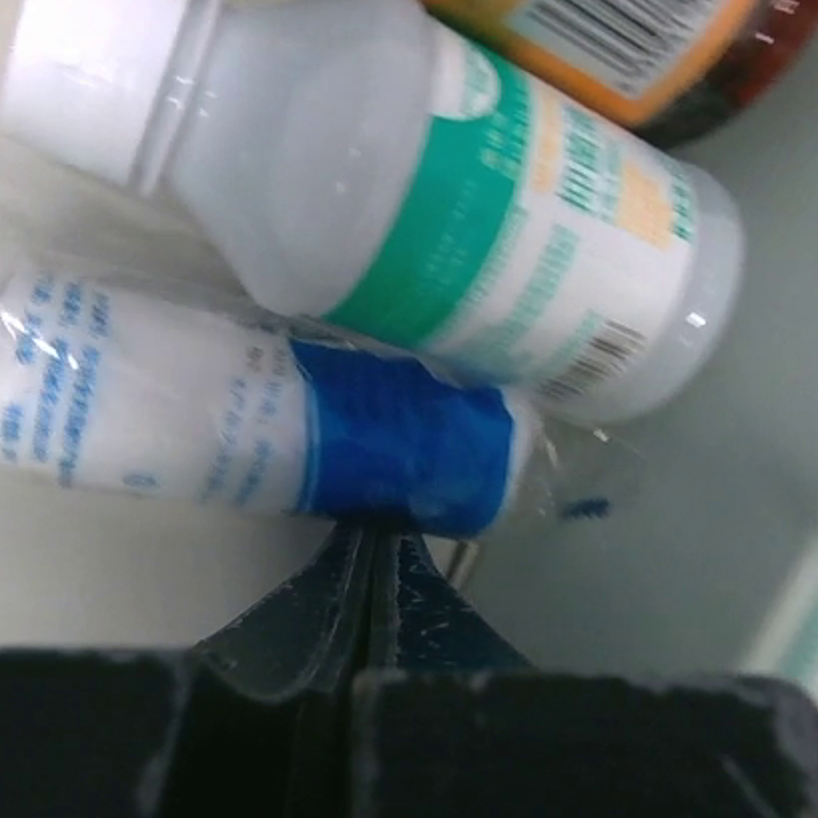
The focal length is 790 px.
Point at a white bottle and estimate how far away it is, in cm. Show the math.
Position in the image: (397, 189)
Endpoints: (16, 34), (734, 295)
Size in the image = sqrt((734 - 16)^2 + (295 - 34)^2) = 764 px
Actual size: about 9.9 cm
Depth = focal length * actual size / size in the image = 790 * 9.9 / 764 = 10.2 cm
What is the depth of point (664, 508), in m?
0.122
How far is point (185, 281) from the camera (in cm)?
13.2
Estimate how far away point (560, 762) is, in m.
0.032
